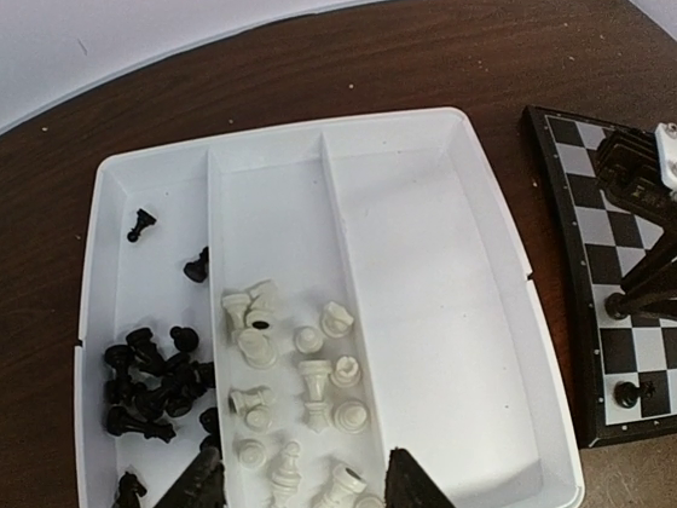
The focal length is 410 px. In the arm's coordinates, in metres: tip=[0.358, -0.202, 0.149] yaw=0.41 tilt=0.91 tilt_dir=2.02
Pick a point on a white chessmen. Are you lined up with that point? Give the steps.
White chessmen: at (347, 484)
Spot straight below the gripper: (316, 460)
Gap right in the picture ≈ 0.016 m
Gap up in the picture ≈ -0.013 m
Picture right, in the arm's axes = (cos(yaw), sin(yaw)) = (cos(0.41), sin(0.41)) = (0.917, 0.399)
Picture up, in the arm's axes = (-sin(yaw), cos(yaw)) = (-0.399, 0.917)
Move = gap right · picture right + gap up · picture up = 0.016 · (0.917, 0.399) + (-0.013) · (-0.399, 0.917) = (0.020, -0.006) m
Goal = tip + move = (0.358, -0.202) + (0.020, -0.006) = (0.378, -0.208) m
Length of the move = √(0.020² + (-0.006)²) = 0.021 m
Lined up (within 0.02 m)? 0.021 ≥ 0.02, so no
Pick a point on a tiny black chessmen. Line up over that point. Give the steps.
Tiny black chessmen: at (146, 220)
Spot straight below the gripper: (316, 460)
Gap right in the picture ≈ -0.119 m
Gap up in the picture ≈ 0.154 m
Picture right, in the arm's axes = (cos(yaw), sin(yaw)) = (cos(0.41), sin(0.41)) = (0.917, 0.399)
Picture up, in the arm's axes = (-sin(yaw), cos(yaw)) = (-0.399, 0.917)
Move = gap right · picture right + gap up · picture up = -0.119 · (0.917, 0.399) + 0.154 · (-0.399, 0.917) = (-0.171, 0.094) m
Goal = tip + move = (0.358, -0.202) + (-0.171, 0.094) = (0.187, -0.108) m
Length of the move = √((-0.171)² + 0.094²) = 0.195 m
Already lined up (within 0.02 m)? 0.195 ≥ 0.02, so no
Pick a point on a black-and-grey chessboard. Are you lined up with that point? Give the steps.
Black-and-grey chessboard: at (606, 238)
Spot straight below the gripper: (316, 460)
Gap right in the picture ≈ 0.219 m
Gap up in the picture ≈ 0.132 m
Picture right, in the arm's axes = (cos(yaw), sin(yaw)) = (cos(0.41), sin(0.41)) = (0.917, 0.399)
Picture up, in the arm's axes = (-sin(yaw), cos(yaw)) = (-0.399, 0.917)
Move = gap right · picture right + gap up · picture up = 0.219 · (0.917, 0.399) + 0.132 · (-0.399, 0.917) = (0.148, 0.208) m
Goal = tip + move = (0.358, -0.202) + (0.148, 0.208) = (0.506, 0.006) m
Length of the move = √(0.148² + 0.208²) = 0.255 m
Lined up (within 0.02 m)? 0.255 ≥ 0.02, so no
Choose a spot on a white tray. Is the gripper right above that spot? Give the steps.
White tray: at (375, 214)
Spot straight below the gripper: (316, 460)
Gap right in the picture ≈ 0.041 m
Gap up in the picture ≈ 0.160 m
Picture right, in the arm's axes = (cos(yaw), sin(yaw)) = (cos(0.41), sin(0.41)) = (0.917, 0.399)
Picture up, in the arm's axes = (-sin(yaw), cos(yaw)) = (-0.399, 0.917)
Move = gap right · picture right + gap up · picture up = 0.041 · (0.917, 0.399) + 0.160 · (-0.399, 0.917) = (-0.026, 0.163) m
Goal = tip + move = (0.358, -0.202) + (-0.026, 0.163) = (0.332, -0.039) m
Length of the move = √((-0.026)² + 0.163²) = 0.165 m
Lined up (within 0.02 m)? 0.165 ≥ 0.02, so no
